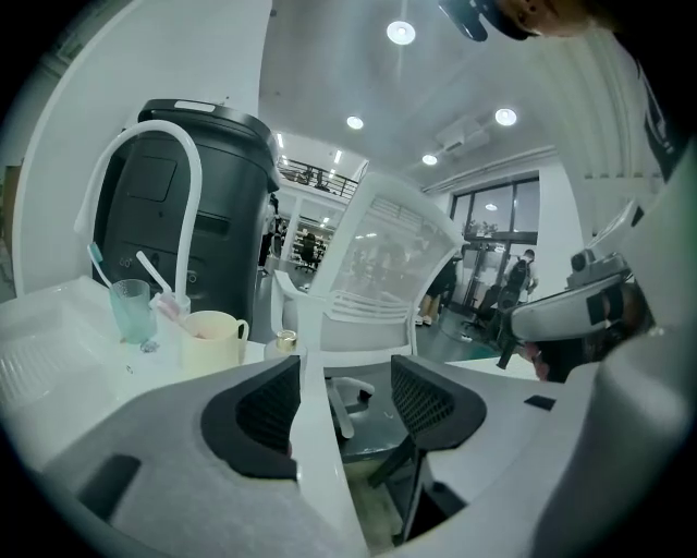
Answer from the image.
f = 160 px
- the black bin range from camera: 14.0 inches
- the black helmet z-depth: Not in this picture
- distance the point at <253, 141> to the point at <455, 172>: 242.5 inches
